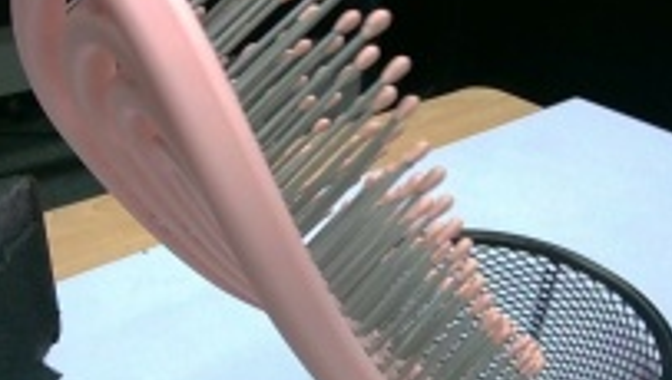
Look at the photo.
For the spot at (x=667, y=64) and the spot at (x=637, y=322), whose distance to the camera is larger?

the spot at (x=667, y=64)

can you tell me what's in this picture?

a pink hairbrush with grey bristles is up close, with a black mesh container and a white sheet on a wooden table behind it.

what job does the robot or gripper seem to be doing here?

it seems to be moving a hairbrush, maybe into or out of a mesh container.

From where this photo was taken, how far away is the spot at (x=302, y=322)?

8.0cm

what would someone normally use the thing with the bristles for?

brushing hair

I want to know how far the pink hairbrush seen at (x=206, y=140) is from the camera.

7.1cm

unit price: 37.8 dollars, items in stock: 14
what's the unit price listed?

37.8 dollars

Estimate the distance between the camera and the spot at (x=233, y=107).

7.2cm

